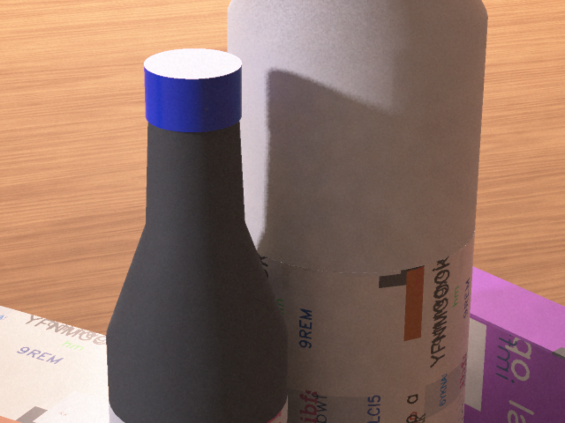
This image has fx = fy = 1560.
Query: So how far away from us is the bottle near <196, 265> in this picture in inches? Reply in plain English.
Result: About 19.1 inches.
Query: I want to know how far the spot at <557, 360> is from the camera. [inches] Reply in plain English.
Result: Depth: 23.5 inches.
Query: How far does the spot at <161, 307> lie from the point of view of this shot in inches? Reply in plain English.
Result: 19.2 inches.
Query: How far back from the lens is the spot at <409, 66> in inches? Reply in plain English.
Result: 19.3 inches.
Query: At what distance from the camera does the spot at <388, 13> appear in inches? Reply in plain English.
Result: Roughly 19.2 inches from the viewpoint.
